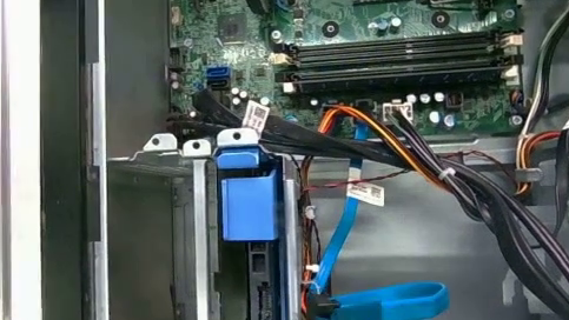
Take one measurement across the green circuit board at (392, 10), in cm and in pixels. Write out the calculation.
Real size ≈ 24.6 cm
Endpoints: (171, 10), (518, 10)
Size in the image = 518 - 171 = 347 px
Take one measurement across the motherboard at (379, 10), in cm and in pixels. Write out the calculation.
Real size ≈ 24.6 cm
Endpoints: (170, 10), (518, 10)
Size in the image = 518 - 170 = 348 px
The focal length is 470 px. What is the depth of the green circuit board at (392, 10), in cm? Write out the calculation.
Distance = focal length * real size / size in the image = 470 * 24.6 / 347 = 33.3 cm
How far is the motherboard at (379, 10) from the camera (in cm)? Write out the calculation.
Distance = focal length * real size / size in the image = 470 * 24.6 / 348 = 33.2 cm
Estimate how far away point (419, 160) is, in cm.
26.7
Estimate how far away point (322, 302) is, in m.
0.17
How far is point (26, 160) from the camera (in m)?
0.40
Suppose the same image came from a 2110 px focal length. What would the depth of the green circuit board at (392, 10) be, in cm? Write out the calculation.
Distance = focal length * real size / size in the image = 2110 * 24.6 / 347 = 149.6 cm
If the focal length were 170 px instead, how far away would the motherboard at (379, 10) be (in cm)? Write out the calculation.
Distance = focal length * real size / size in the image = 170 * 24.6 / 348 = 12.0 cm
